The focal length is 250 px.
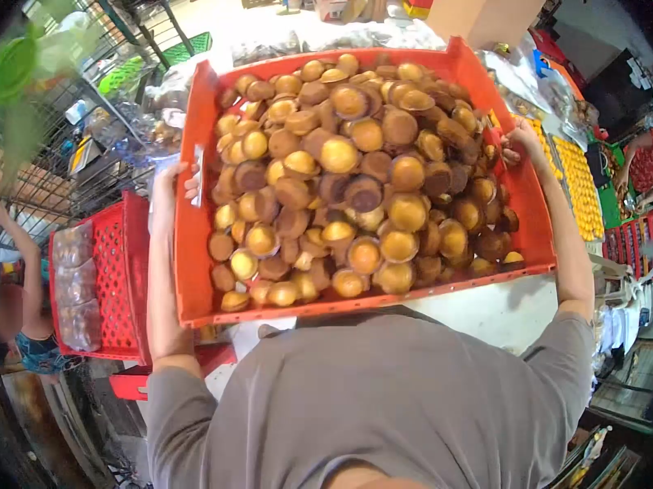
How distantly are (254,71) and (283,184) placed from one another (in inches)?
12.53

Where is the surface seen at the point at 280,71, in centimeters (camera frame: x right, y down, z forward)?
(-9.0, -35.1, 41.2)

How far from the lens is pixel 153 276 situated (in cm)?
28.3

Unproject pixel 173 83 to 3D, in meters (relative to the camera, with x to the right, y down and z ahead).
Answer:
(-0.446, -0.475, 0.519)

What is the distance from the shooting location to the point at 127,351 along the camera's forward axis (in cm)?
57.3

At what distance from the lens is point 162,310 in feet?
0.913

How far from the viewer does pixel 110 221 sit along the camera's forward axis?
24.59 inches

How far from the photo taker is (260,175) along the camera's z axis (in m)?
0.326

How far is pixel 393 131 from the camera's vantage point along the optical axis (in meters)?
0.289

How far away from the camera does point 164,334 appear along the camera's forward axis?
0.897 ft

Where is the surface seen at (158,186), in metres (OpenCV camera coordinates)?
(-0.224, -0.078, 0.274)

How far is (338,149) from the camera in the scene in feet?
0.934

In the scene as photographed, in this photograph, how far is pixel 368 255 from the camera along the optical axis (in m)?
0.318
